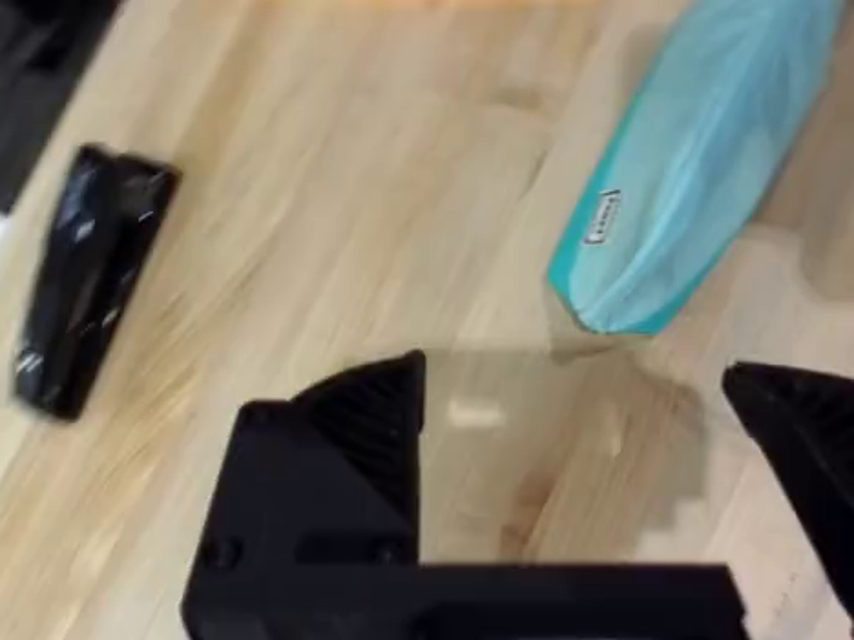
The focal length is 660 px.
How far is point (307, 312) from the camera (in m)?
0.426
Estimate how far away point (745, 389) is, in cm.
18.5
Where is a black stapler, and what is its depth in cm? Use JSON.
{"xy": [93, 274], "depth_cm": 41.4}
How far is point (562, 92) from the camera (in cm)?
42.7
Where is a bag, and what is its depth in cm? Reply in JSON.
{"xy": [697, 155], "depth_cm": 32.0}
